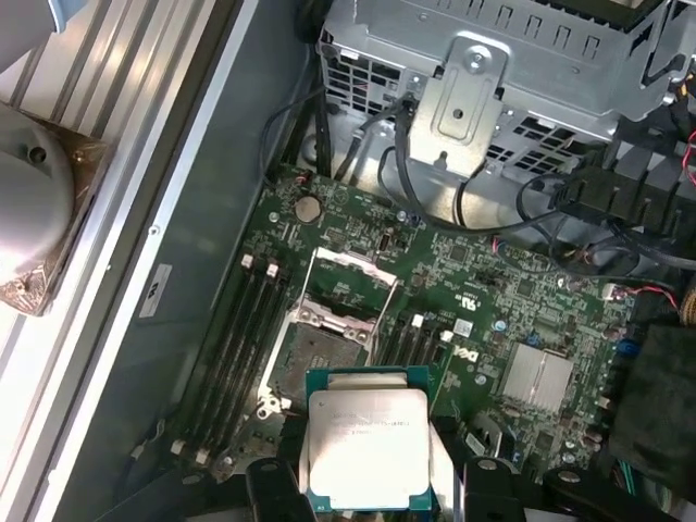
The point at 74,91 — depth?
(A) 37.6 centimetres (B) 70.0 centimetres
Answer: (A) 37.6 centimetres
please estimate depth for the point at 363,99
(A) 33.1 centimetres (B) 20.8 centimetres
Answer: (A) 33.1 centimetres
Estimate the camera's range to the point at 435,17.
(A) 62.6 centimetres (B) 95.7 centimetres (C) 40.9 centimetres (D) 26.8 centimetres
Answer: (D) 26.8 centimetres
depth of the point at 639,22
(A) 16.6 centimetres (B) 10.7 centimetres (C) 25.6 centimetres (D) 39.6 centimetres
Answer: (C) 25.6 centimetres
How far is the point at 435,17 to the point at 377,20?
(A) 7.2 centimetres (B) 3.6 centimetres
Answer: (B) 3.6 centimetres
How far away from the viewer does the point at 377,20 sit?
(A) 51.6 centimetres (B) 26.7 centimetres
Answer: (B) 26.7 centimetres
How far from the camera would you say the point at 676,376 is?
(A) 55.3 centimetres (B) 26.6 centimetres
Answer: (B) 26.6 centimetres
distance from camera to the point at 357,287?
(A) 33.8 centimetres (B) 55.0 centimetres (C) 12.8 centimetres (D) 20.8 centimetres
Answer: (A) 33.8 centimetres
